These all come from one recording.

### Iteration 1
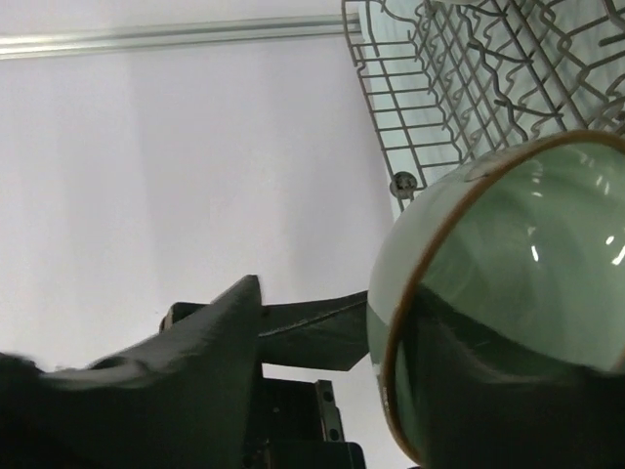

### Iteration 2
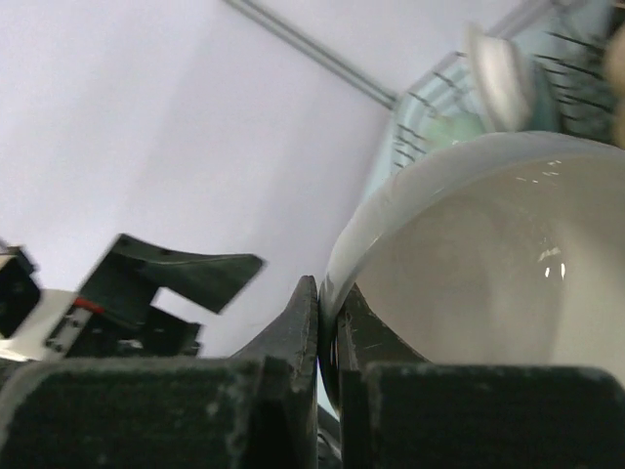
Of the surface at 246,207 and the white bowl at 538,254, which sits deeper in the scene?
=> surface at 246,207
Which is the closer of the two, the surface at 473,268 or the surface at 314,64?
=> surface at 473,268
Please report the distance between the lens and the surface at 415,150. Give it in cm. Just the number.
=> 82.0
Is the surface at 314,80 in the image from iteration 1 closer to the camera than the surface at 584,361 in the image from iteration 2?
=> nope
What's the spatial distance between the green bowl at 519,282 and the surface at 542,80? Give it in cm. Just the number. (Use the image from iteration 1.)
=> 25.4
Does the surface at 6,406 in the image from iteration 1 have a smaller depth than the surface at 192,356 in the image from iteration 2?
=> yep
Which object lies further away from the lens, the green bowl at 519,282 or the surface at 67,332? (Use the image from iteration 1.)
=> surface at 67,332
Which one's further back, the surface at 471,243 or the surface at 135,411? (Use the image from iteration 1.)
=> surface at 471,243
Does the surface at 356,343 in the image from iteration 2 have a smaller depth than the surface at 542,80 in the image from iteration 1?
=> yep
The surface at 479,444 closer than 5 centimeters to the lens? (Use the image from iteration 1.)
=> nope
